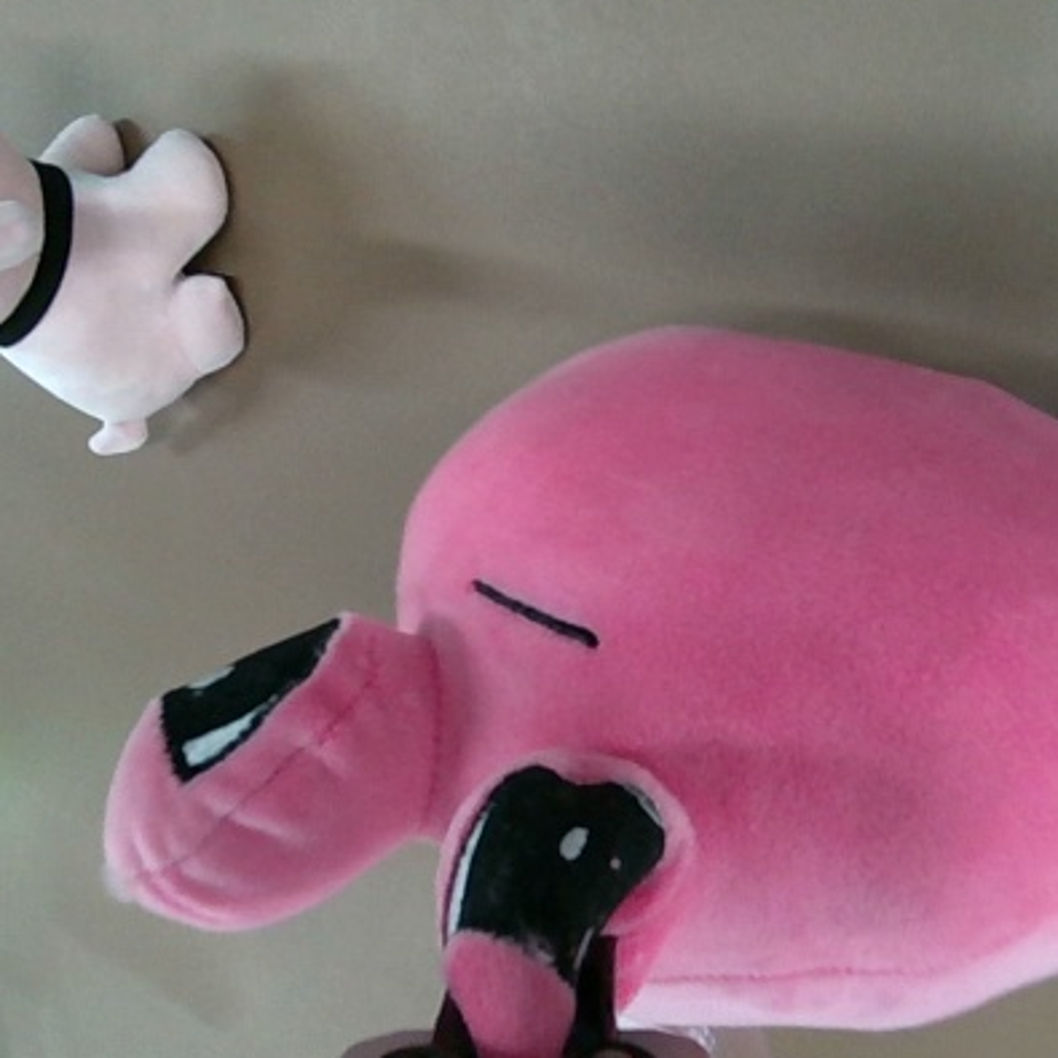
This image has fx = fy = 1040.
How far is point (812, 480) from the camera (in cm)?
18.9
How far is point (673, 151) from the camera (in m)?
0.330
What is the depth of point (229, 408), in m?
0.474
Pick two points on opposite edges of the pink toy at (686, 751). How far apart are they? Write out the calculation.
Real size ≈ 13.4 cm
Opposite edges: (439, 467), (920, 1021)
Size in the image = √((920 - 439)² + (1021 - 467)²) = 734 px
